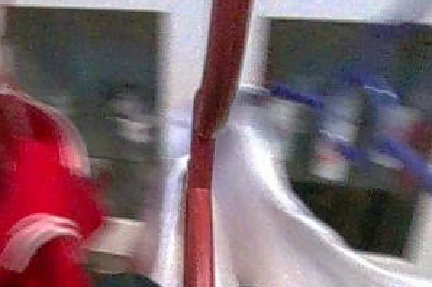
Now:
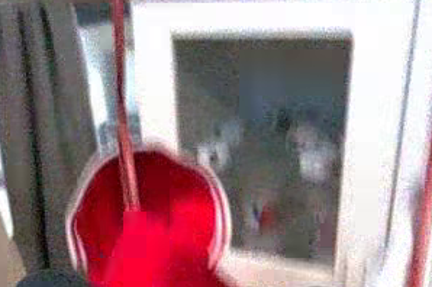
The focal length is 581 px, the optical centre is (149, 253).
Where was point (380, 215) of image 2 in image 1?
hidden
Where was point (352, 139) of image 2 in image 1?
[169, 107]
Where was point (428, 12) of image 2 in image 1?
out of view
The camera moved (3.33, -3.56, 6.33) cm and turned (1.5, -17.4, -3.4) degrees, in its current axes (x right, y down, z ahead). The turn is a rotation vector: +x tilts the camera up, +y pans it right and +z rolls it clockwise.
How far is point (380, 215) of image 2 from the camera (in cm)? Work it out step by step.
Match in image 1: hidden, so can't triangulate
Depth ≈ 73.8 cm
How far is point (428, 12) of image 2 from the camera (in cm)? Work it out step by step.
Match in image 1: out of view, so can't triangulate
Depth ≈ 60.6 cm
